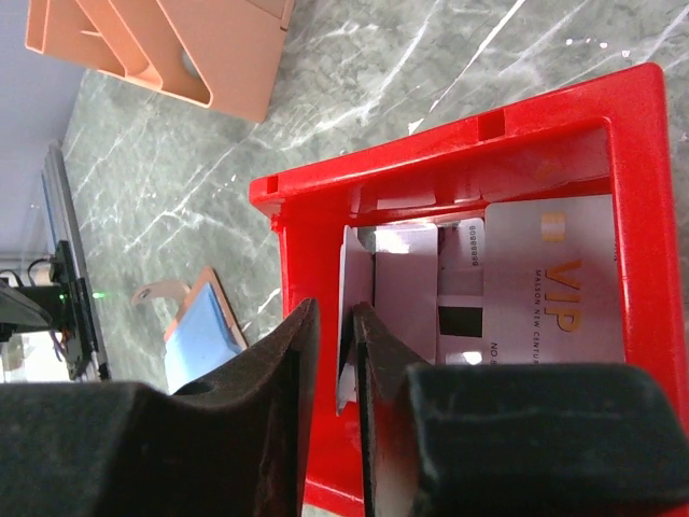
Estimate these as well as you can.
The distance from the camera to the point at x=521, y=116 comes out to 10 cm.
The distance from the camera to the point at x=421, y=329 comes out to 19 cm.
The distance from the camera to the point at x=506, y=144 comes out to 11 cm.
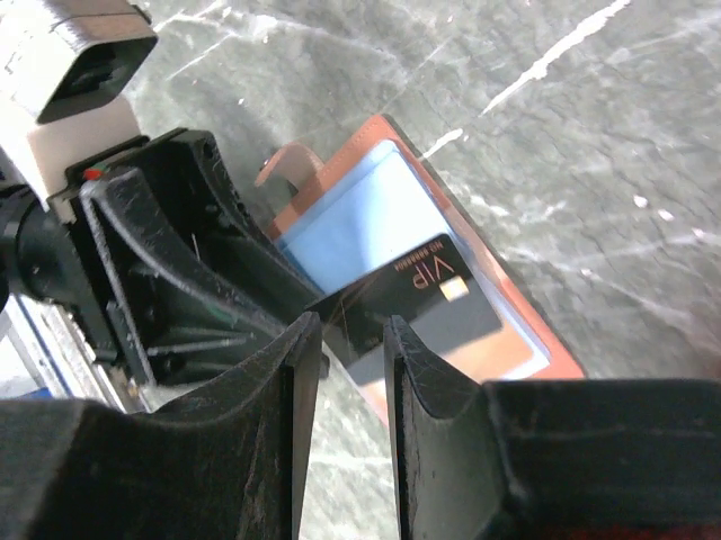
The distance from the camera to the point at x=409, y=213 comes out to 22 cm.
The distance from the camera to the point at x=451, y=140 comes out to 21 cm.
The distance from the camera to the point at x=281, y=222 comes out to 26 cm.
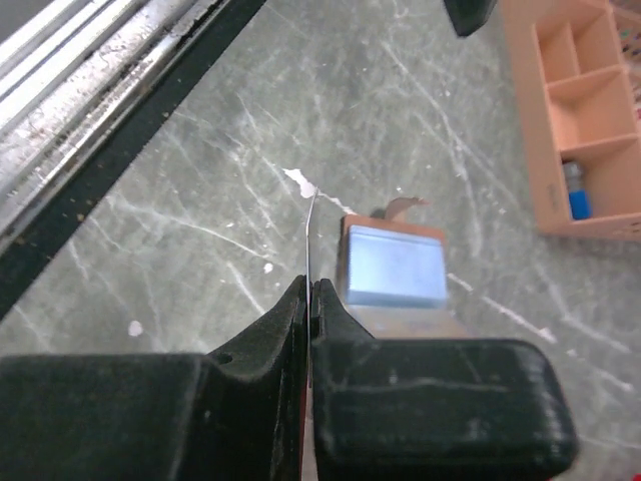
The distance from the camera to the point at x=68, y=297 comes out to 27 cm.
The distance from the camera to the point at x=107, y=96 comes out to 31 cm.
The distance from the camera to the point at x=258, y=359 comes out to 8 cm.
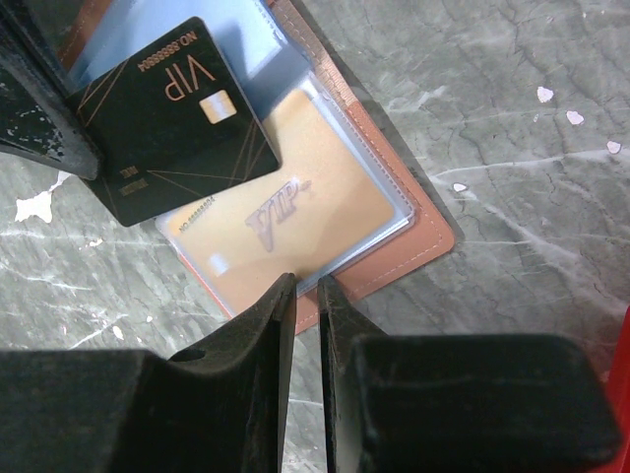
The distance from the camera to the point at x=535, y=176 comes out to 12 cm.
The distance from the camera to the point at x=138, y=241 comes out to 19 cm.
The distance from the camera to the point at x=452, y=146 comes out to 12 cm.
